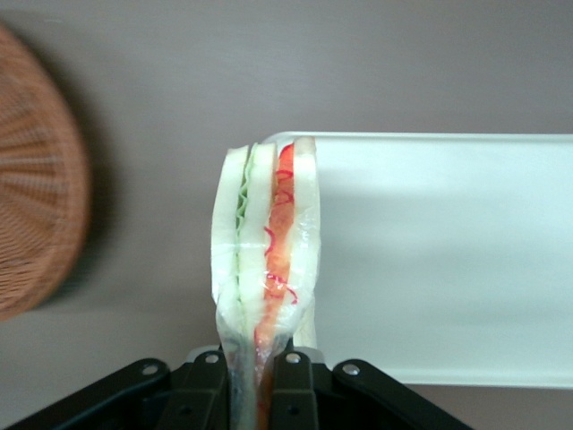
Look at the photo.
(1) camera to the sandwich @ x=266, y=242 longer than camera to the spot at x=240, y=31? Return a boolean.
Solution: false
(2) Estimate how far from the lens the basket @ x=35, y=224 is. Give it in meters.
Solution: 0.338 m
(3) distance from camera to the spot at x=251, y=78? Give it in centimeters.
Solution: 31.3 cm
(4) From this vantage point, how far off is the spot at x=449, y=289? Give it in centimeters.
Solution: 35.5 cm
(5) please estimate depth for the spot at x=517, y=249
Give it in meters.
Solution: 0.342 m
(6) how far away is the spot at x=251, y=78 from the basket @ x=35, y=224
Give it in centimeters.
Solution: 25.3 cm
